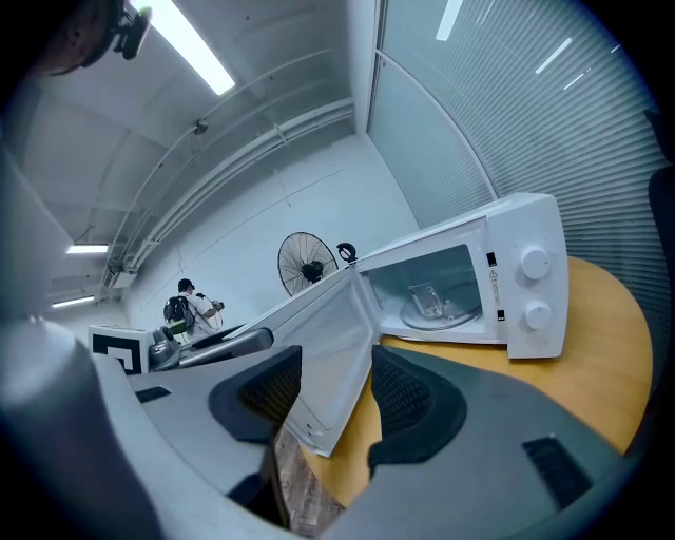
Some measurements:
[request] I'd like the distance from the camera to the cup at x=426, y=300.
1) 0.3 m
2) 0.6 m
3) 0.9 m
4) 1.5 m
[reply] 1
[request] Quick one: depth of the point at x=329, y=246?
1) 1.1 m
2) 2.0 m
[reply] 2
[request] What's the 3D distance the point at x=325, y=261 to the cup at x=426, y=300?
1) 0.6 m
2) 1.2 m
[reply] 2
